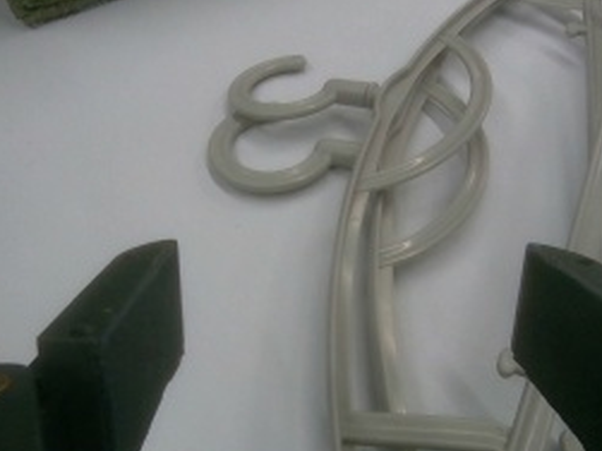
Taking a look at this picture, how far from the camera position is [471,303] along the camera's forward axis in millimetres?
213

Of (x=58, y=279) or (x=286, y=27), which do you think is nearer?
(x=58, y=279)

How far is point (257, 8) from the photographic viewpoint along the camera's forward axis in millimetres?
340

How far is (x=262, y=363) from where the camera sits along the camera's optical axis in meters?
0.200

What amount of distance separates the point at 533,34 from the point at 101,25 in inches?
10.56

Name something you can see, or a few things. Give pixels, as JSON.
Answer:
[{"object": "grey hangers", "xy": [418, 166]}]

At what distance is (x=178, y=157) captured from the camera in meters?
0.265

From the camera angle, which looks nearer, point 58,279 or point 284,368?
point 284,368

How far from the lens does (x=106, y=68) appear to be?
307 millimetres

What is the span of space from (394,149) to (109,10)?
0.217m

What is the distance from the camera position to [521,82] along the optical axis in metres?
0.292

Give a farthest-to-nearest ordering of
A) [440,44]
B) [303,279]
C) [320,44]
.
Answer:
[320,44] → [440,44] → [303,279]

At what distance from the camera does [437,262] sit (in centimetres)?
22.5

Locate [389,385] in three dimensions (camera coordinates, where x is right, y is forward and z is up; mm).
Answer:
(33, 191, -59)

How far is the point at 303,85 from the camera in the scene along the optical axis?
29.6 centimetres

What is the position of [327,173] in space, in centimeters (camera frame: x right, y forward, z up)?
(1.3, 25.5, 2.5)

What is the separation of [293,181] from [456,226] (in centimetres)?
7.6

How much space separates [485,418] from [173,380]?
4.57 inches
